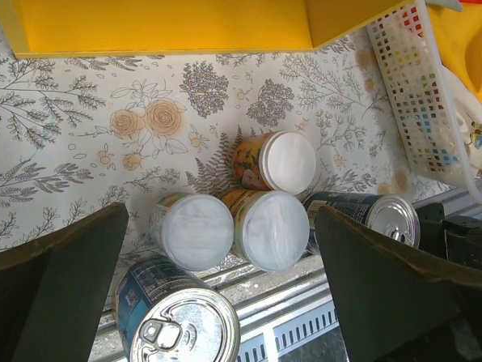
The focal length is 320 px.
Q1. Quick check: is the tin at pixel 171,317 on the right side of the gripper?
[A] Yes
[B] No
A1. [B] No

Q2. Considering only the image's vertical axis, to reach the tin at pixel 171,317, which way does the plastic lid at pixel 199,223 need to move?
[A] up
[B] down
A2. [B] down

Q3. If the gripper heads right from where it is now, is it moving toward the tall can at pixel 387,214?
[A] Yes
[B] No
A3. [A] Yes

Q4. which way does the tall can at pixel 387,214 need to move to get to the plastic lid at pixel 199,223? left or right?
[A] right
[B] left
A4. [B] left

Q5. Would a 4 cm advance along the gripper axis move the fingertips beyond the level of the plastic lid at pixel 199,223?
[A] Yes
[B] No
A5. [B] No

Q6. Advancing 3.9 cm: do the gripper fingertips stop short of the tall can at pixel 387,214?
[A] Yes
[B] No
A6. [A] Yes

